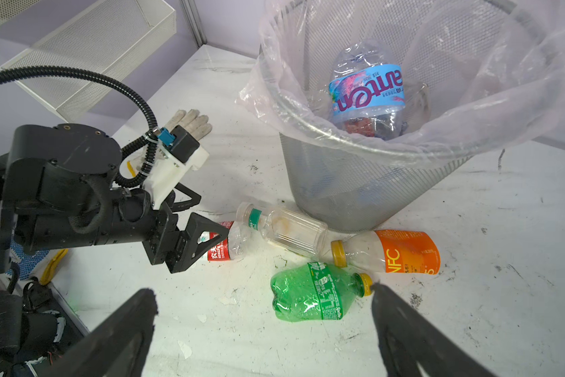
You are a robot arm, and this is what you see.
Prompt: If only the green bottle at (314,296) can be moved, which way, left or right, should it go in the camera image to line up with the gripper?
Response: Left

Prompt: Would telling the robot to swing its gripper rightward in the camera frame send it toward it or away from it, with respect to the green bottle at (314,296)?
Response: Toward it

